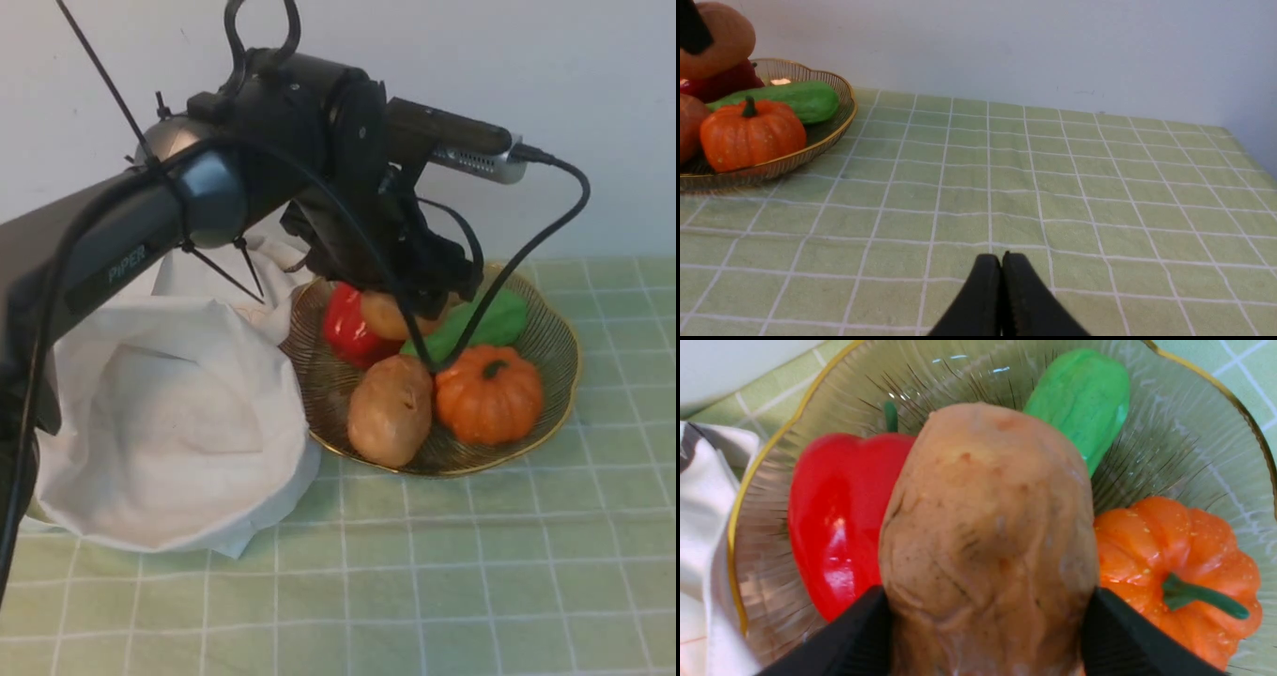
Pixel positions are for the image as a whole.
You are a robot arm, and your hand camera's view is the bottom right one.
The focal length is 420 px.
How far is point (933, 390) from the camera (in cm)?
22.4
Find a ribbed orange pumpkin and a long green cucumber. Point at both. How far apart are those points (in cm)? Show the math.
Ribbed orange pumpkin: pixel (1174, 558), depth ≈ 17.1 cm
Long green cucumber: pixel (1081, 401), depth ≈ 18.2 cm
Gap in the image plane ≈ 7.5 cm
Depth gap = 18.2 − 17.1 = 1.1 cm
Straight-line distance = √(gap in the image plane² + depth gap²) = √(7.5² + 1.1²) = 7.6 cm
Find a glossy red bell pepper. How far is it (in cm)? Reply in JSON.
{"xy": [834, 527], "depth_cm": 15.6}
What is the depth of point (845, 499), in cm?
15.6
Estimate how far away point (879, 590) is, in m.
0.110
